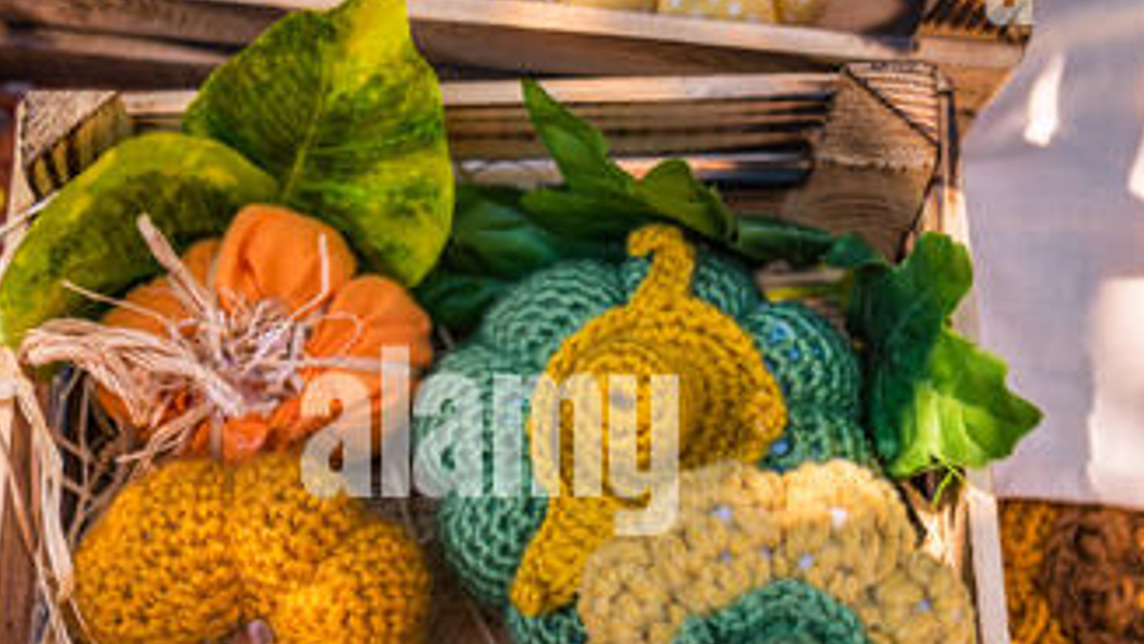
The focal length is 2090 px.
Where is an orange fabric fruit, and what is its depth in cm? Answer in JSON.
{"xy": [302, 299], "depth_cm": 66.5}
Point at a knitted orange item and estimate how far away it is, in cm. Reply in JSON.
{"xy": [271, 593], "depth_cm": 64.4}
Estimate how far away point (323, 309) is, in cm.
66.6
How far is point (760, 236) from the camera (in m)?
0.676
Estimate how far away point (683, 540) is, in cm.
60.8
